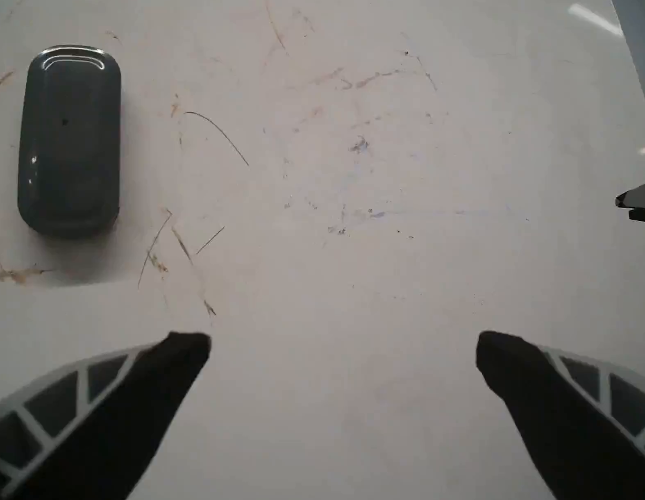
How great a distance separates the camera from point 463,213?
39.1cm

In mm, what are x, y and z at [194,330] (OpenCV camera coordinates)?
(-90, 57, 280)

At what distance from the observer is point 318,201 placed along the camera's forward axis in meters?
0.329

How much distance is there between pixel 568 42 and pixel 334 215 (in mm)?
504

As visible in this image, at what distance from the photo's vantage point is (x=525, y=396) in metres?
0.088

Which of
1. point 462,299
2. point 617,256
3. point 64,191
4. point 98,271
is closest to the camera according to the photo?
point 64,191

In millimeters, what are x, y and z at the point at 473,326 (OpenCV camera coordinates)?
(147, 76, 377)

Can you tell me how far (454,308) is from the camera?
0.371m

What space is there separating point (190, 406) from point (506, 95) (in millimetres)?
461

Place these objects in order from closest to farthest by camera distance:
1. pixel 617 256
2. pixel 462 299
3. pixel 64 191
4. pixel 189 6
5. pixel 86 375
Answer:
1. pixel 86 375
2. pixel 64 191
3. pixel 189 6
4. pixel 462 299
5. pixel 617 256

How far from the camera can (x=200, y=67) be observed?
30.4cm

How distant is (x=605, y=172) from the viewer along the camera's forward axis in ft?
1.721

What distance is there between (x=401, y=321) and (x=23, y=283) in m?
0.285

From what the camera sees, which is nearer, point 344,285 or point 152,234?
point 152,234

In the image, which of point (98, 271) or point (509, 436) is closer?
point (98, 271)

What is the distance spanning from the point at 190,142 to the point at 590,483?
0.300 metres

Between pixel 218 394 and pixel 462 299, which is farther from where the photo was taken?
pixel 462 299

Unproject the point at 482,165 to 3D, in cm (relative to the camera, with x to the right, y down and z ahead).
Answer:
(17.1, -9.0, 41.1)

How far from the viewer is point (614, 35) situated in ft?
2.006

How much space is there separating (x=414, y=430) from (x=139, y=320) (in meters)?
0.241

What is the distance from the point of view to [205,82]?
30.5 centimetres

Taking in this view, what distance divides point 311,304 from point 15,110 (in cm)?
25.7

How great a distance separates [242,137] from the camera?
31.1 cm
